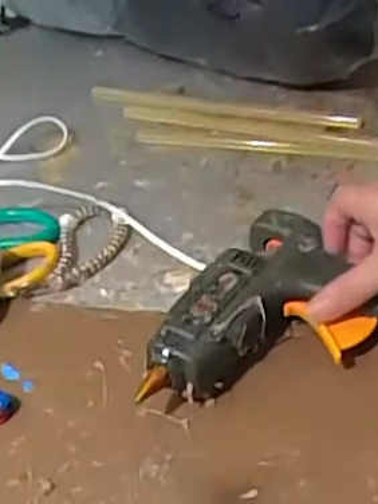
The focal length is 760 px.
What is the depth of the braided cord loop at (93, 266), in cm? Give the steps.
Edge pixels: (102, 209), (56, 290)
Physical size ≈ 7.0 cm
Apparent size = √((102 - 56)² + (290 - 209)²) = 93 px
Depth = focal length × physical size / apparent size = 760 × 7.0 / 93 = 57.2 cm
